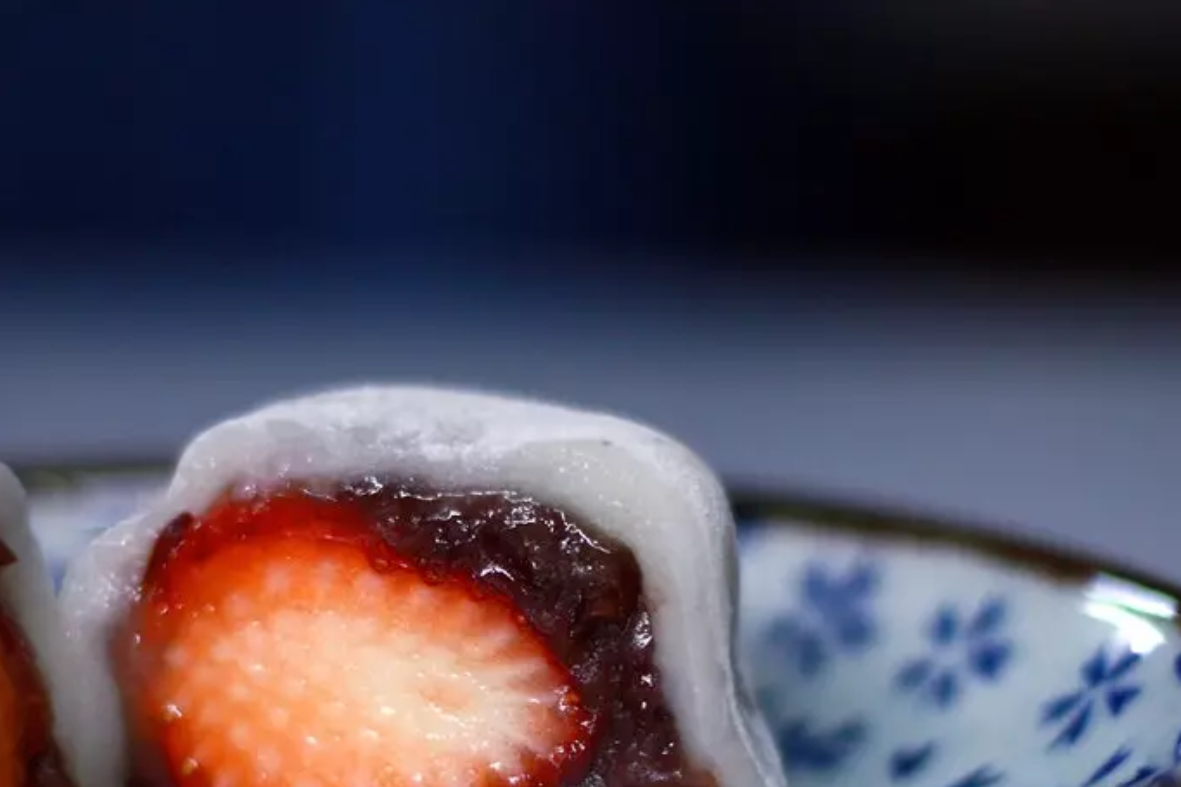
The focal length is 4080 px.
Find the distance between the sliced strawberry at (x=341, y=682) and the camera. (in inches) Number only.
11.4

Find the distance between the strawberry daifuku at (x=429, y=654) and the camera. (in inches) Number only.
11.3

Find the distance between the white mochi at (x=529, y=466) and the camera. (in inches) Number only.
11.2

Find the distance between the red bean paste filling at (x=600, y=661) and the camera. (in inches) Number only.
11.2

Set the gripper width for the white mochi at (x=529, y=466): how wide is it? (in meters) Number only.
0.040

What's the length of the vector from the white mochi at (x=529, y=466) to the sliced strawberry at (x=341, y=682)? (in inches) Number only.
0.8

